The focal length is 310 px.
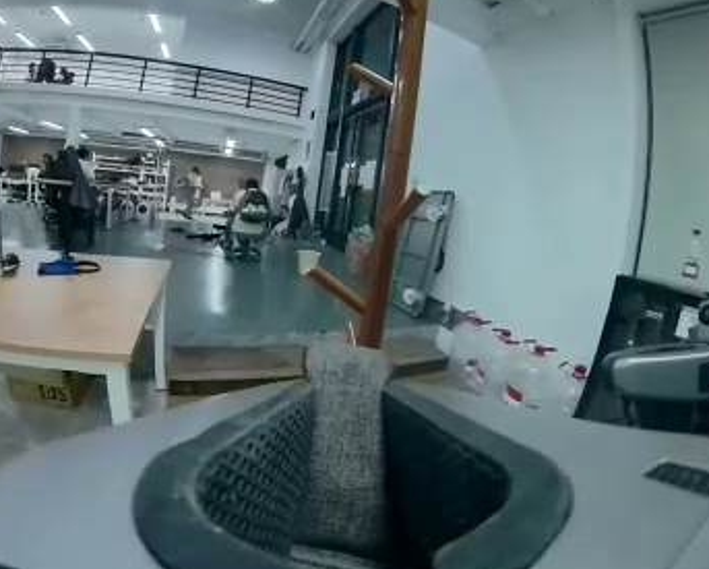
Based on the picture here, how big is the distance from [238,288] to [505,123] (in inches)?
101.34

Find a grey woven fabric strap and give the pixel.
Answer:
[348, 472]

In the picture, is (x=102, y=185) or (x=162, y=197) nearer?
(x=102, y=185)

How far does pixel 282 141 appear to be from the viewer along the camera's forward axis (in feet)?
17.86

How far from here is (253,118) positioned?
507.7cm

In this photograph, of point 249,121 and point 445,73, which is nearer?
point 445,73

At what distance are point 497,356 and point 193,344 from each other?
190.1 cm

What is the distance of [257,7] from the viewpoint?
398.4 cm

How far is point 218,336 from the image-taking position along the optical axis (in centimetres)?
185.5

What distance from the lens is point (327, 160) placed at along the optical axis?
528.3 centimetres

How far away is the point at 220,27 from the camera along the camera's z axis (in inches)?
165.41

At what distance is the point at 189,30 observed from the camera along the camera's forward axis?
13.127 feet

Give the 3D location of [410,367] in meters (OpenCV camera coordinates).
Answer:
(0.381, 0.572, 2.139)

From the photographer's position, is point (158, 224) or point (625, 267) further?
point (158, 224)

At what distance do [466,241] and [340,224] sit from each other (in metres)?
2.85

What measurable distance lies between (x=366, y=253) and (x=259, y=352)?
1.97m

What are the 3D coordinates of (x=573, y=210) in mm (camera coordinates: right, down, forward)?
(1298, -396, 1596)

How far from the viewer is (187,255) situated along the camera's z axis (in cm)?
340.2
